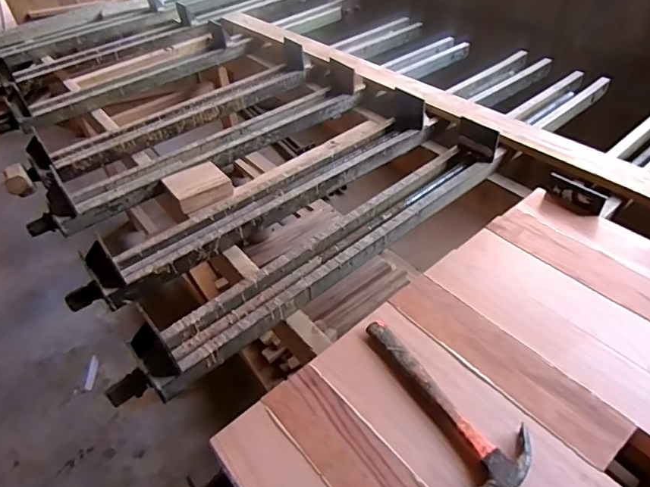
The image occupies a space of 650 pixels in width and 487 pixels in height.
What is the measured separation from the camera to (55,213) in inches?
45.32

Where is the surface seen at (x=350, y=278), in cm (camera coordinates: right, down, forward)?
(8.4, 11.3, 150.5)

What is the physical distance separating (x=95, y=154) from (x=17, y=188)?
0.802ft

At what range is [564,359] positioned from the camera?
0.691 meters

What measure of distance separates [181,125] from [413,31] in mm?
988

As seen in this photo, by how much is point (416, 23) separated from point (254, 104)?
754 millimetres

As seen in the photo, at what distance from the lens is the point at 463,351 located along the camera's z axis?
0.720 m

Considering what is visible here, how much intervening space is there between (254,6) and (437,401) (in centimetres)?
205.4

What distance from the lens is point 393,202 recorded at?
107.3 cm

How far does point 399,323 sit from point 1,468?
153.3 centimetres

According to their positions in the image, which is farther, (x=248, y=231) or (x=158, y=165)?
(x=158, y=165)

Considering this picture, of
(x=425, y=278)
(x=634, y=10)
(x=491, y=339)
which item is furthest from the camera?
(x=634, y=10)

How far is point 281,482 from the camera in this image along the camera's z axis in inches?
23.87

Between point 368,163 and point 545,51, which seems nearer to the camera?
point 368,163

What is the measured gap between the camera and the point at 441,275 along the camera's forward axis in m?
0.823

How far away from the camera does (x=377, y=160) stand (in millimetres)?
1213

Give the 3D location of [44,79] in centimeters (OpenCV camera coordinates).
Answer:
(-114.8, -67.1, 186.6)

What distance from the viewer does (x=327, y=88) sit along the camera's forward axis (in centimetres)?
147.4

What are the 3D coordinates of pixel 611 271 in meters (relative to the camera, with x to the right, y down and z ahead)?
(0.494, 0.048, 0.800)

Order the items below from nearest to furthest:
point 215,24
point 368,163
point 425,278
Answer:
point 425,278, point 368,163, point 215,24

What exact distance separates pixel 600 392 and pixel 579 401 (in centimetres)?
3.2

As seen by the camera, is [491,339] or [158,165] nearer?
[491,339]

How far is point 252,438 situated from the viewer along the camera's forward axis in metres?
0.647
